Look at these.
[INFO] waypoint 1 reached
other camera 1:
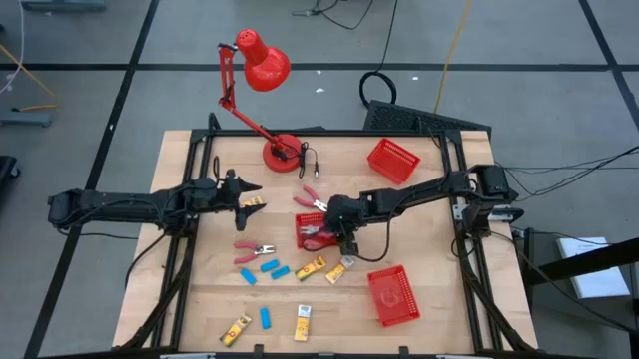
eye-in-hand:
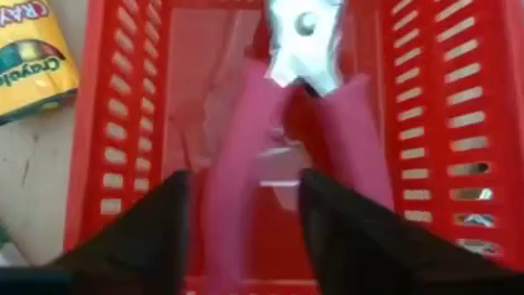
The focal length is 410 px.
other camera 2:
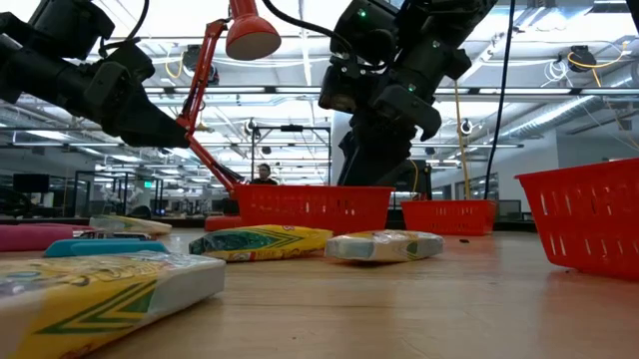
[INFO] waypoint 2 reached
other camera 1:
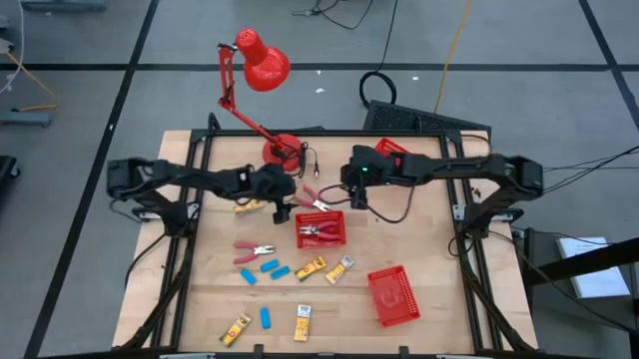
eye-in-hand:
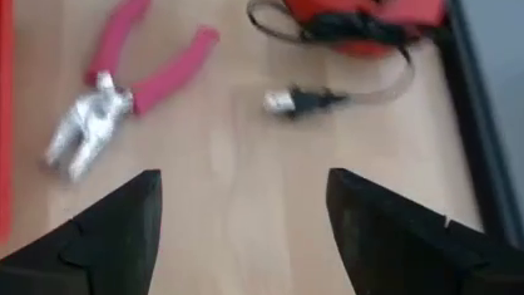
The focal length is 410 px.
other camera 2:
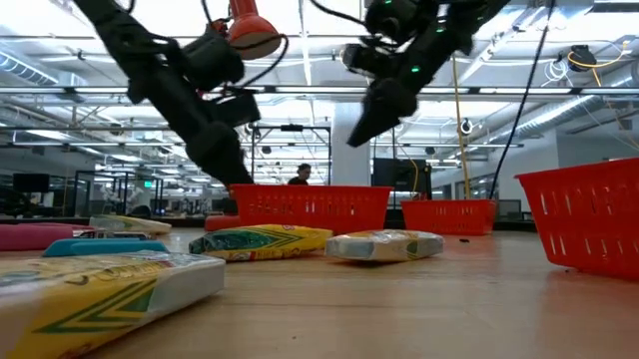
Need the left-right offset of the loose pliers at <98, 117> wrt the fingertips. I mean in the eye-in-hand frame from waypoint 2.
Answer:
Probably 0.069 m left.
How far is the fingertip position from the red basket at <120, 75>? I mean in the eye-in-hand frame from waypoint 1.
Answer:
0.046 m away.
